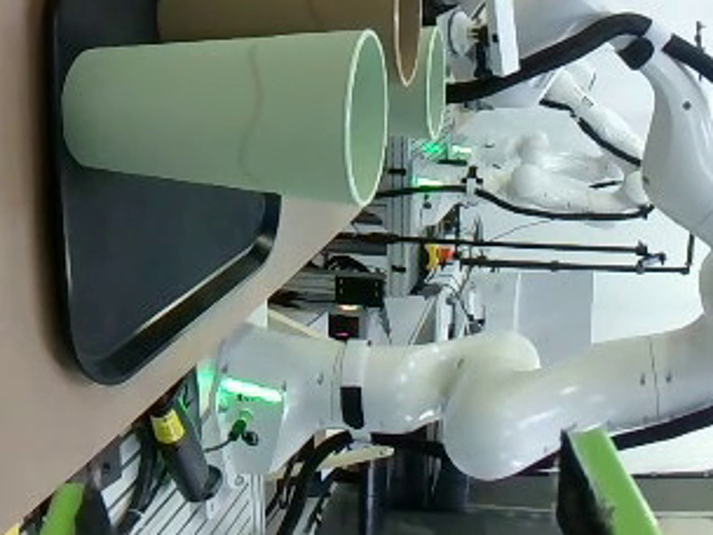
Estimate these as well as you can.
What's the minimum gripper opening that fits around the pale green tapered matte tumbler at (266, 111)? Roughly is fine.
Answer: My estimate is 3 in.
